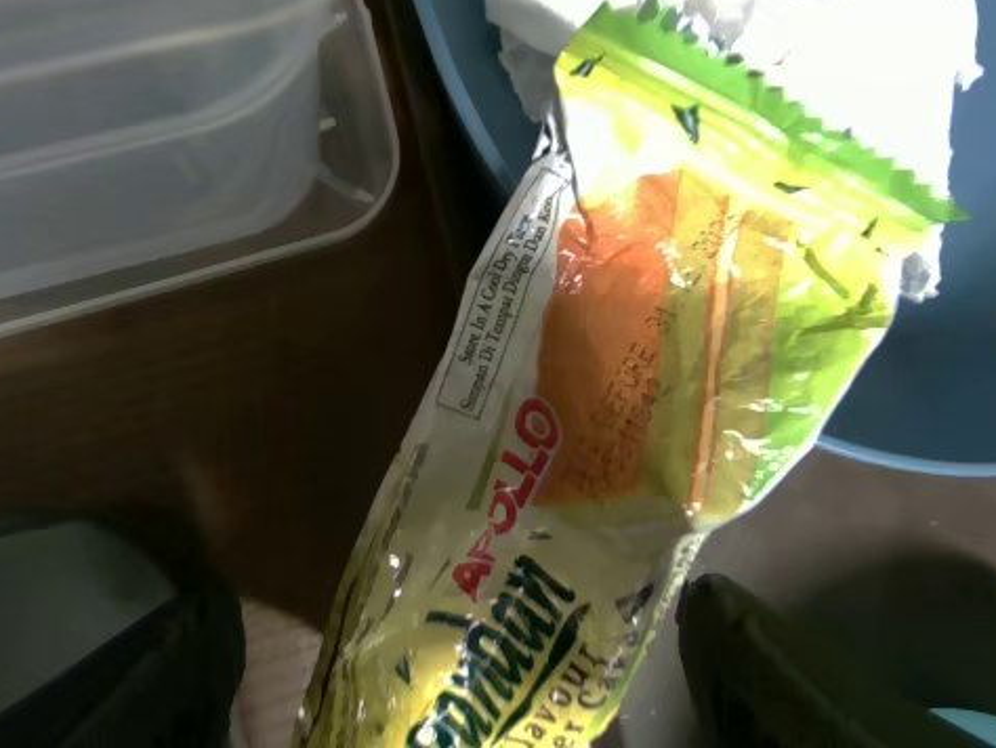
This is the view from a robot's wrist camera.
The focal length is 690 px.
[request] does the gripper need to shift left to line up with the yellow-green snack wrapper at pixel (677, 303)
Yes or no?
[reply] No.
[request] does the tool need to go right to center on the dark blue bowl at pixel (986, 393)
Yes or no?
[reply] Yes.
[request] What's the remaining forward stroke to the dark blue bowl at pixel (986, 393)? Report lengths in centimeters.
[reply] Looks like 4.4cm.
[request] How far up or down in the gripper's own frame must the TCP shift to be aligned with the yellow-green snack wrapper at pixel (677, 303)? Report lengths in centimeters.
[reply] It's 4.3cm up.
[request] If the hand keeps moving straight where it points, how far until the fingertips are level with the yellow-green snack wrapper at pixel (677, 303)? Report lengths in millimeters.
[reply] Something like 9mm.
